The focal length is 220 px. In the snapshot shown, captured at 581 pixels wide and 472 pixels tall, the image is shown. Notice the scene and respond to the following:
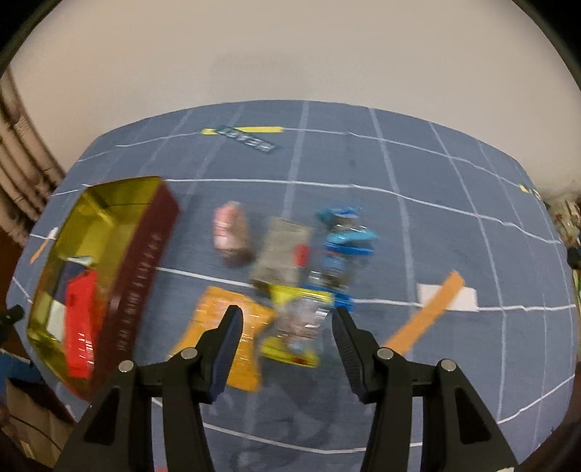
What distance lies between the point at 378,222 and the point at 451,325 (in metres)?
0.127

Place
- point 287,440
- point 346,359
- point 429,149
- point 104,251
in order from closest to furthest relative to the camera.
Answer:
point 346,359
point 287,440
point 104,251
point 429,149

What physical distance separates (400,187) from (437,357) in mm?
192

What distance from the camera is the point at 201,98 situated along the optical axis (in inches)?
14.92

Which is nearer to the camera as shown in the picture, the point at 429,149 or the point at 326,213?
the point at 326,213

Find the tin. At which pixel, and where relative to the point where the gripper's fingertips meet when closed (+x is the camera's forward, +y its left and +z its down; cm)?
[142, 269], offset (4.6, 13.5, -1.9)

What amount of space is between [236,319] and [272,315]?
6.2cm

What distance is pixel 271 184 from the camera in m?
0.247

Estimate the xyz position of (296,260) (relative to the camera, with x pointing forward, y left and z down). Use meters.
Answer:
(0.168, -0.008, 0.008)

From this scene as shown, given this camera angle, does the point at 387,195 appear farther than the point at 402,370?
Yes

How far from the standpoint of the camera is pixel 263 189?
24.4 centimetres

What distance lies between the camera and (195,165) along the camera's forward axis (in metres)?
0.281

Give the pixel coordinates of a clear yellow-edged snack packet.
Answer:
(296,323)

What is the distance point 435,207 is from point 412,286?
0.372 ft

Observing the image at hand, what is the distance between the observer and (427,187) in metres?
0.236

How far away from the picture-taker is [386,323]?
16.3 cm

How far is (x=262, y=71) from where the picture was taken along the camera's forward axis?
0.320 metres

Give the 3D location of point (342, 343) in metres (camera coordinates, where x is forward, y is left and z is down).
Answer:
(0.095, -0.026, 0.043)

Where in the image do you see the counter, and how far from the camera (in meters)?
(454, 225), 0.205 meters

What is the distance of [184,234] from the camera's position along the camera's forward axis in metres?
0.221
